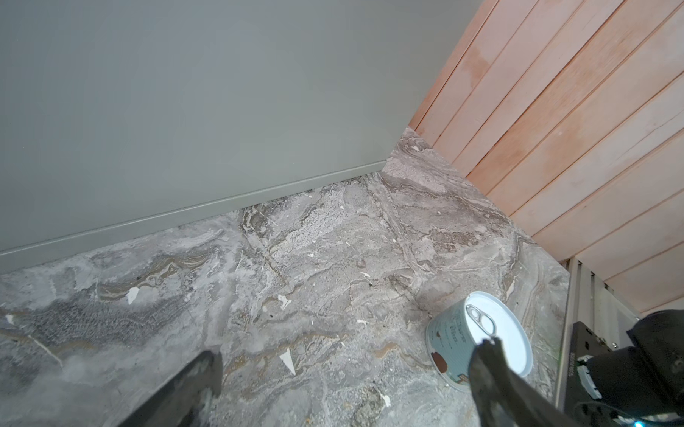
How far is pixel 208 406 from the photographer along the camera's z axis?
8.5 centimetres

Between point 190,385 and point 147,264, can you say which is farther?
point 147,264

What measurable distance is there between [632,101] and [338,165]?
1.803 feet

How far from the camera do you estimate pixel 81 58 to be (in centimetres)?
12.8

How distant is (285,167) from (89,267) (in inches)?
7.20

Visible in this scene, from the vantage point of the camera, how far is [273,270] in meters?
0.257

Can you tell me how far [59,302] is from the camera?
0.585 ft

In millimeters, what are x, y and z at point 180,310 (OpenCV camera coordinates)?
(-130, 73, 204)

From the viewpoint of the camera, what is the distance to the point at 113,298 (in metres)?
0.191

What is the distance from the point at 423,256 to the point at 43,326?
370 millimetres

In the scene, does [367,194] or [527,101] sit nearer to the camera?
[367,194]

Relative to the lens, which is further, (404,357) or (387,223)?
(387,223)

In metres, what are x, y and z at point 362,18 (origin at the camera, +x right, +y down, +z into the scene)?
(0.017, -0.152, 0.214)

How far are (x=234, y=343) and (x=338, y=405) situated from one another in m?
0.097

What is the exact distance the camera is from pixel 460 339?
0.774 feet

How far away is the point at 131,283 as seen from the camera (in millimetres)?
202

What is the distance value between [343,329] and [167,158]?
0.669 ft

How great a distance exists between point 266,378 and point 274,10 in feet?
0.810

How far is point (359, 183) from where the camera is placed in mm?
410

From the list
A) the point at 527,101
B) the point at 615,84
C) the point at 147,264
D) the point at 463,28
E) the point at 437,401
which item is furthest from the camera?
the point at 527,101

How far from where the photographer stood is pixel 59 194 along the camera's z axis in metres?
0.164

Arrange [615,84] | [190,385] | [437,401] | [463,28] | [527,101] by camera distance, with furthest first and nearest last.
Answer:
[527,101], [615,84], [463,28], [437,401], [190,385]

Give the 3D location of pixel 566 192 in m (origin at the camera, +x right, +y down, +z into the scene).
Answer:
(0.482, -0.042, 0.547)
